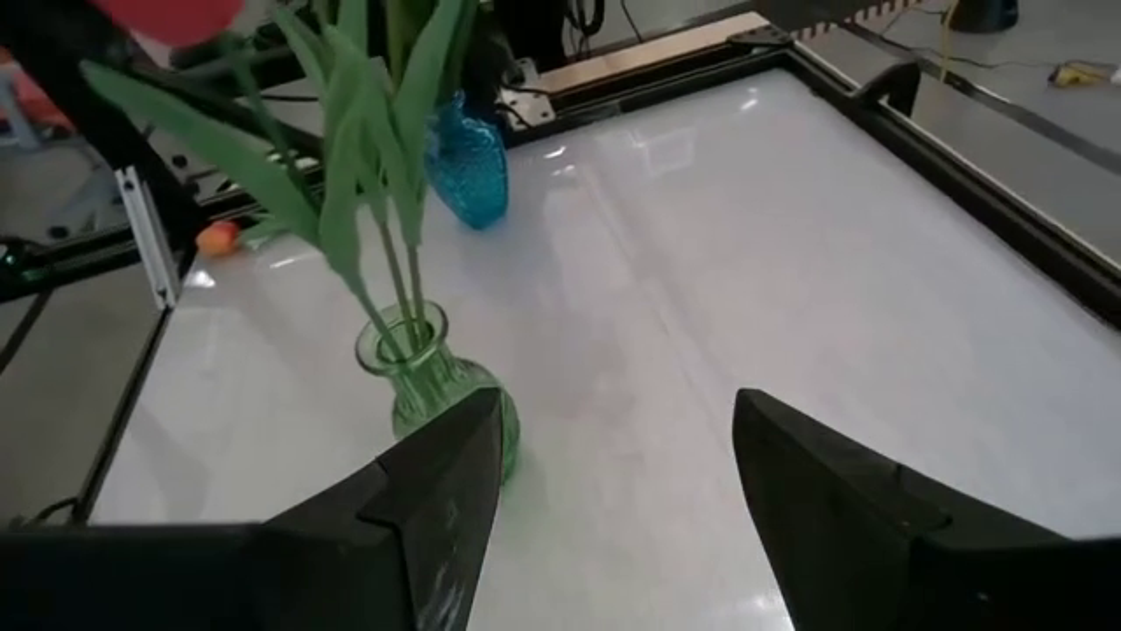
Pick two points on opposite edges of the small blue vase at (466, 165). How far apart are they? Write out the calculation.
Real size ≈ 7.8 cm
Edge pixels: (436, 190), (500, 138)
Size in the image = √((500 - 436)² + (190 - 138)²) = 82 px
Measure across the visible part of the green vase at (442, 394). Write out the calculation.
Real size ≈ 6.4 cm
Edge pixels: (394, 433), (481, 365)
Size in the image = √((481 - 394)² + (433 - 365)²) = 110 px
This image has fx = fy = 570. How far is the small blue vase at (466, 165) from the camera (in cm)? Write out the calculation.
Depth = focal length × real size / size in the image = 570 × 7.8 / 82 = 54.2 cm
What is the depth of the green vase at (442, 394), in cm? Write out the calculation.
Depth = focal length × real size / size in the image = 570 × 6.4 / 110 = 33.2 cm
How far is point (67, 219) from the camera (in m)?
2.727
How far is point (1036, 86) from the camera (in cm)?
205.9
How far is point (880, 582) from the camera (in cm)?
6.4
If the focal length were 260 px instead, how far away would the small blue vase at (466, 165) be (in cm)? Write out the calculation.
Depth = focal length × real size / size in the image = 260 × 7.8 / 82 = 24.7 cm
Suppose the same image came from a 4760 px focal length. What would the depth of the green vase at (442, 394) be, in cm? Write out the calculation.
Depth = focal length × real size / size in the image = 4760 × 6.4 / 110 = 276.9 cm
